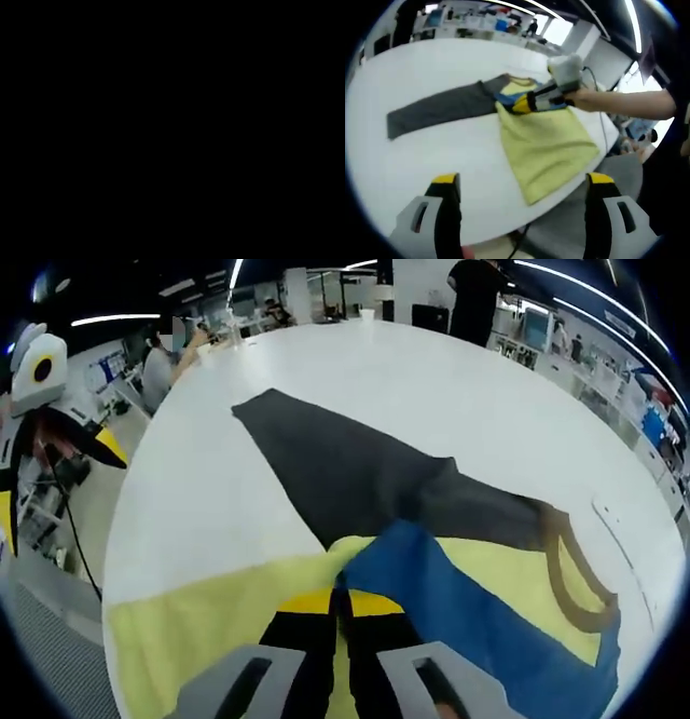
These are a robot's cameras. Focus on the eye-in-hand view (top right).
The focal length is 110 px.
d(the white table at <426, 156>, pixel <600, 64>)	533.0 cm.
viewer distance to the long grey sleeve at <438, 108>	22.7 cm.
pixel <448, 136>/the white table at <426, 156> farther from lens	Pixel <448, 136>.
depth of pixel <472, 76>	35.8 cm.
